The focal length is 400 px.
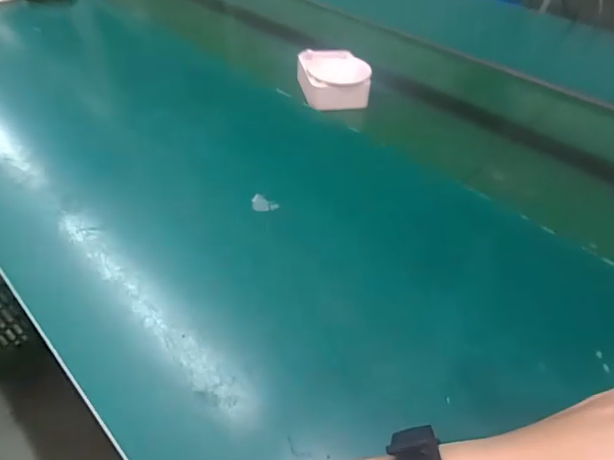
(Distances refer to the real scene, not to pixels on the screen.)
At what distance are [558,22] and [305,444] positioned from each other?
1.29 m

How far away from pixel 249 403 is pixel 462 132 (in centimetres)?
74.1

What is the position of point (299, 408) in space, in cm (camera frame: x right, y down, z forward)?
(-1.6, 39.2, 89.3)

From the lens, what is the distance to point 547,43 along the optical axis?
1.18m

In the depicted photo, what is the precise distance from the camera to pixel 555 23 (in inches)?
44.77

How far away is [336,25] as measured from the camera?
1.24m

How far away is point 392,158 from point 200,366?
678 millimetres

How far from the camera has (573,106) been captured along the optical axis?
85.3cm

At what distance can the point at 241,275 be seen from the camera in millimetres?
958

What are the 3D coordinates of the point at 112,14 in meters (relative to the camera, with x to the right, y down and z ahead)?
(-0.477, -0.529, 0.994)

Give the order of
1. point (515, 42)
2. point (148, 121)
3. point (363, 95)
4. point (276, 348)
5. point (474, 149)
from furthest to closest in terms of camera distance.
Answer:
point (515, 42) > point (148, 121) > point (276, 348) > point (474, 149) > point (363, 95)

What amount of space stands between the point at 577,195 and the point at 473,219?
0.17 metres

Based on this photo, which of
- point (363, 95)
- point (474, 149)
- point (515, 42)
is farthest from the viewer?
point (515, 42)

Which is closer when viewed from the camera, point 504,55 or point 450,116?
point 450,116

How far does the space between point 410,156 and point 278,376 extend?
0.57 meters

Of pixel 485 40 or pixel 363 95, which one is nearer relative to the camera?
pixel 363 95

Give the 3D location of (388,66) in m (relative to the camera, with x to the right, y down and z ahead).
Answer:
(0.254, -0.508, 1.245)

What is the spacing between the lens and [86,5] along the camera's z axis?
38.14 inches

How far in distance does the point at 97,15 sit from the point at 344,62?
70.8 cm

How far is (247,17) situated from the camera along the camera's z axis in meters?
1.26

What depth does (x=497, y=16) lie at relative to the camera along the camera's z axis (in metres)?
1.27

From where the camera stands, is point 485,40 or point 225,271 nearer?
point 225,271

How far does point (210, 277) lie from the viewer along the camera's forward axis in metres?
0.99
